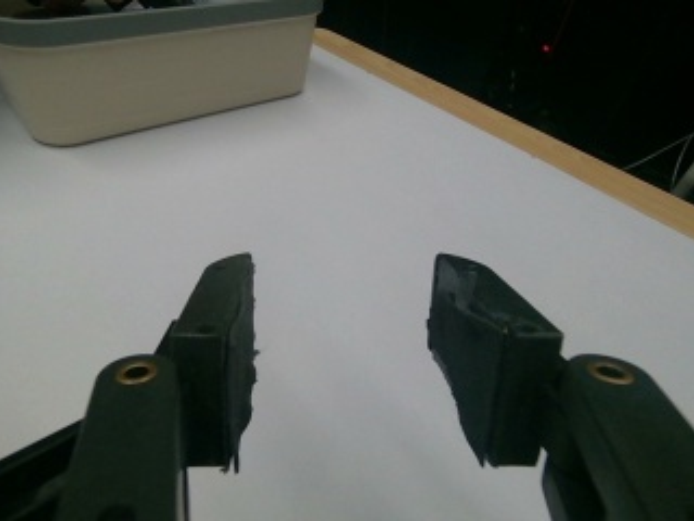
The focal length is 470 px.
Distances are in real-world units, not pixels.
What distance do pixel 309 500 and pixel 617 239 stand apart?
28.0cm

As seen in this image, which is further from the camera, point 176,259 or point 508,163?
point 508,163

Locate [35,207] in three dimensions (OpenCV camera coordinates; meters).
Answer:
(-0.194, -0.033, 0.277)

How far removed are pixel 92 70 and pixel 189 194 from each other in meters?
0.107

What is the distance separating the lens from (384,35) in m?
1.509

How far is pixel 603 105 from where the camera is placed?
1568mm

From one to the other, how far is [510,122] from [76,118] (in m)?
0.415

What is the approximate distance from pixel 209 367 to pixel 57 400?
6.49 inches

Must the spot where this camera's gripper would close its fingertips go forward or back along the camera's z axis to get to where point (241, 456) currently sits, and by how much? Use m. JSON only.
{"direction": "forward", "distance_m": 0.075}

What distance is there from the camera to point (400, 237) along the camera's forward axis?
1.013 ft

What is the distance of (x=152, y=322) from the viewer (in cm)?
22.8

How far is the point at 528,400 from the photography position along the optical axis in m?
0.075

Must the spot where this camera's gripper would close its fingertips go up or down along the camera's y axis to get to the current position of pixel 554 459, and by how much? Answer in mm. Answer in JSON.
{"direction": "down", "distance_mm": 23}

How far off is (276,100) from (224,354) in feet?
1.309

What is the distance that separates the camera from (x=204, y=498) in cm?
17.4

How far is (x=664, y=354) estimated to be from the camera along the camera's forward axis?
0.885 ft

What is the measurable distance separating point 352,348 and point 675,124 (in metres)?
1.680

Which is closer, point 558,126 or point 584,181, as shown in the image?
point 584,181

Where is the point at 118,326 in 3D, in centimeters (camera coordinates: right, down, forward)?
(-11.3, 3.3, 22.3)

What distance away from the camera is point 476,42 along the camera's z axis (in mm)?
1530

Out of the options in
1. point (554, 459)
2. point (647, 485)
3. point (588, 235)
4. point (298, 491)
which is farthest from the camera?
point (588, 235)

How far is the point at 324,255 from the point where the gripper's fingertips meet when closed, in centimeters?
17.4

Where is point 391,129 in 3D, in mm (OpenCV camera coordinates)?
(38, -116, 421)

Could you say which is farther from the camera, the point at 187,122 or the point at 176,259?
the point at 187,122

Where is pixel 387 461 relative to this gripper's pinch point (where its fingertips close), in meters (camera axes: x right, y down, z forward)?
(0.018, 0.077, 0.085)

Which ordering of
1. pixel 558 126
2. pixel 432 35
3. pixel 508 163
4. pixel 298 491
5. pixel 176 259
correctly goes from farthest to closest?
pixel 558 126 > pixel 432 35 > pixel 508 163 > pixel 176 259 > pixel 298 491

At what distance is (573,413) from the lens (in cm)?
6.6
